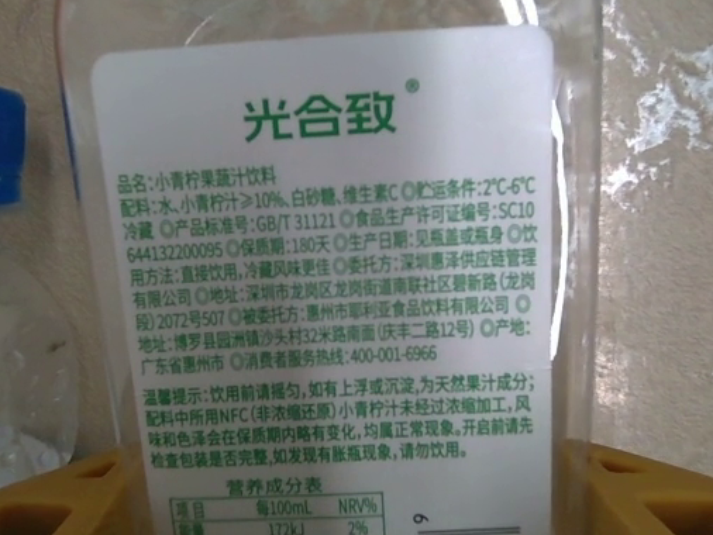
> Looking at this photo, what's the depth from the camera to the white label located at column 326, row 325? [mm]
about 67 mm
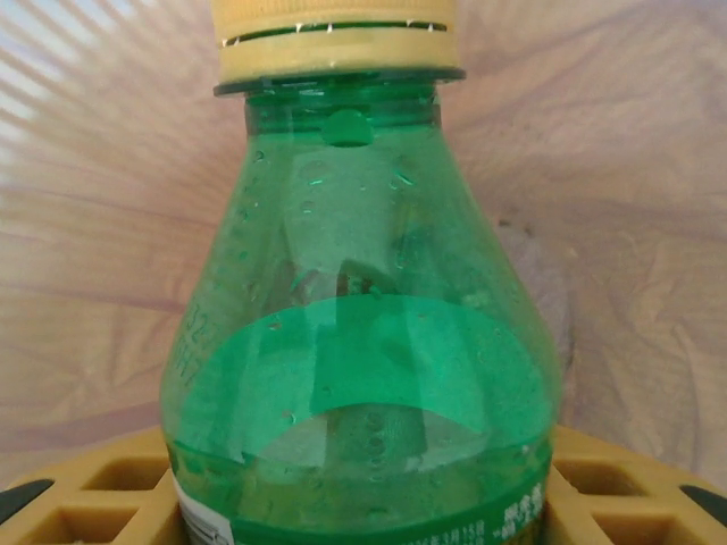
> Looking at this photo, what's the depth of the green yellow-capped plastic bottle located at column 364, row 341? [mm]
about 53 mm
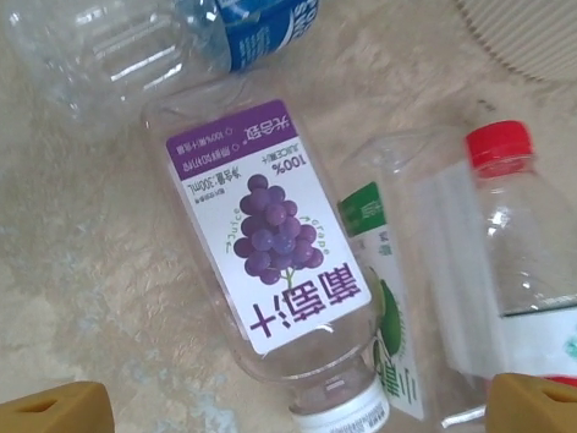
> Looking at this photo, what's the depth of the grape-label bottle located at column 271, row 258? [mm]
about 191 mm
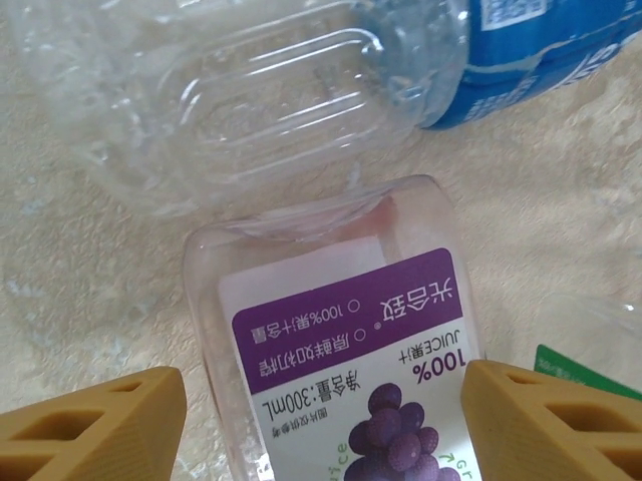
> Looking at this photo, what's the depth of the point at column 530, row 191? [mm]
about 133 mm
